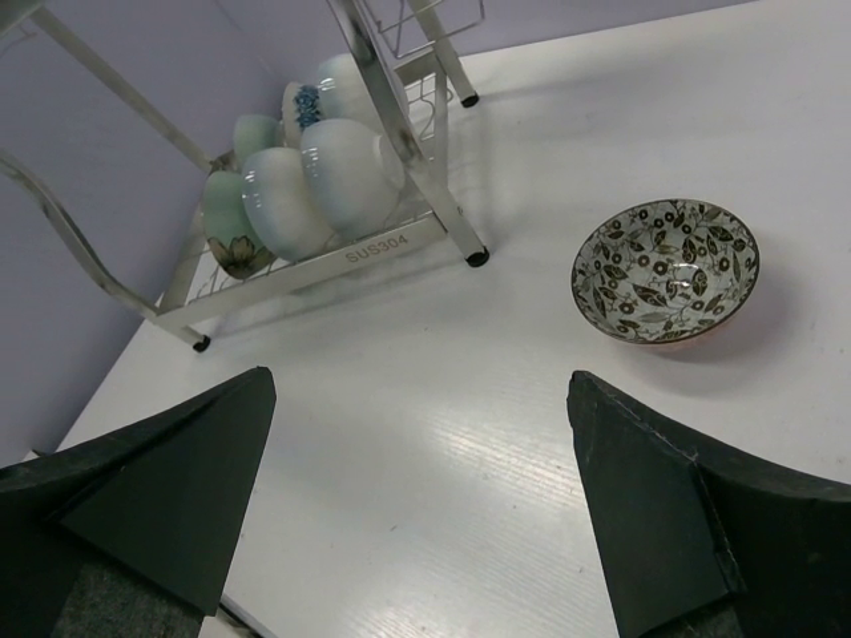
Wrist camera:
The straight-line distance between the gripper tips and the patterned bowl at (666,271) is 306 mm.
